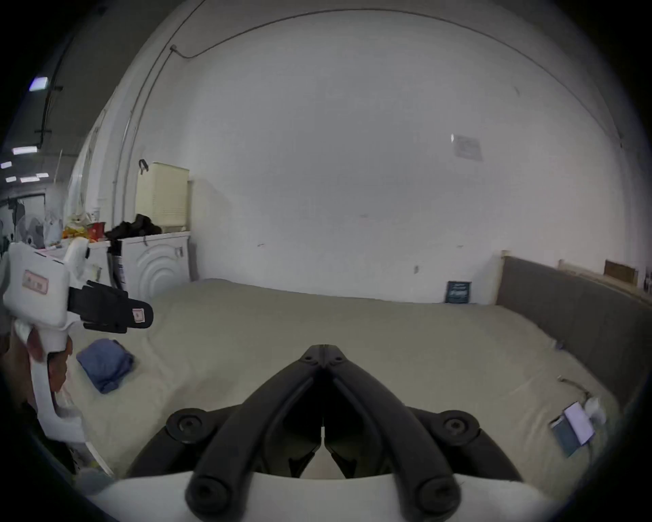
Q: depth of the spot at (184, 214)
(Unit: millimetres) Reply in plain English.
A: Somewhere near 1205 mm.
Q: Let me know the depth of the spot at (292, 319). (Unit: millimetres) Reply in plain English.
A: Approximately 770 mm.
Q: Which of these two is further from the camera: the spot at (277, 228), the spot at (469, 309)? Reply in plain English.
A: The spot at (277, 228) sits farther back.
Q: The spot at (358, 304) is how far from the camera in millimetres? Reply in plain English.
A: The camera is 983 mm from the spot at (358, 304).
Q: I'd like the distance from the camera to the spot at (288, 155). (Unit: millimetres) Reply in plain English.
A: The camera is 1089 mm from the spot at (288, 155).
